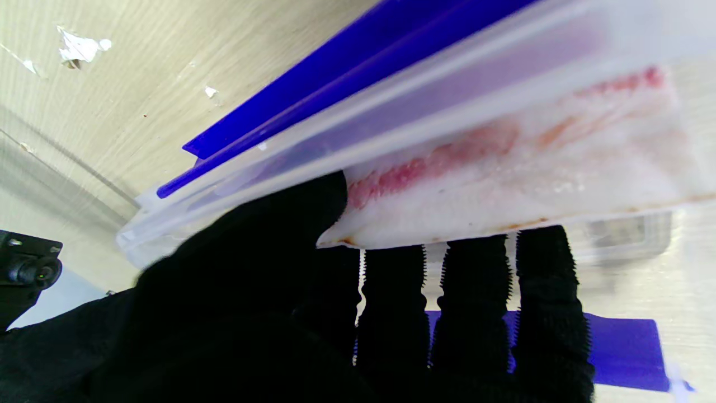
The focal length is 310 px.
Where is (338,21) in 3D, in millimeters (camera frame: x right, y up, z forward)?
(-9, 59, 100)

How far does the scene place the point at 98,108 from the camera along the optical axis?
17.7 centimetres

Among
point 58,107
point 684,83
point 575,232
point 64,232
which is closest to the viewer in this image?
point 684,83

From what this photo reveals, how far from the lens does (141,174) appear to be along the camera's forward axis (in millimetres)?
213

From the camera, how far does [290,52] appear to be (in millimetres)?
113

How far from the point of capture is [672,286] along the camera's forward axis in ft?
0.436

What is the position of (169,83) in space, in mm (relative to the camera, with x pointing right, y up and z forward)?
(-94, 57, 145)

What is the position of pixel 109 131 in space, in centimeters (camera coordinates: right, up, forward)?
(-16.1, 4.5, 19.0)

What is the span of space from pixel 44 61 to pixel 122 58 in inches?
2.62

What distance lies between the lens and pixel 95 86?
0.542 ft

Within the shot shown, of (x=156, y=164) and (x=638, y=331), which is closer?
(x=638, y=331)

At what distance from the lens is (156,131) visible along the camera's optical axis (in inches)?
6.83

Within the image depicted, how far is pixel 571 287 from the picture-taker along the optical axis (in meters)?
0.106

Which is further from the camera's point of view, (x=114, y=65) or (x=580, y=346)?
(x=114, y=65)

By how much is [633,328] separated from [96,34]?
0.265m

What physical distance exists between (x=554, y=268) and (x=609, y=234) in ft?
0.125

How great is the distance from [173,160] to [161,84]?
0.183ft

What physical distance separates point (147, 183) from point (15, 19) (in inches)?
4.24

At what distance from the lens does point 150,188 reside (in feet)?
0.735

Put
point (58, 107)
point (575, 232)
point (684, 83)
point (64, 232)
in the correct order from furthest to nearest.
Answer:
point (64, 232)
point (58, 107)
point (575, 232)
point (684, 83)

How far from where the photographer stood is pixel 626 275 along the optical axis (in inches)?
5.35

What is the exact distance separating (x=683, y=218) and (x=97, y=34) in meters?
0.259

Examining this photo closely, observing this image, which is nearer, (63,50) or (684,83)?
(684,83)
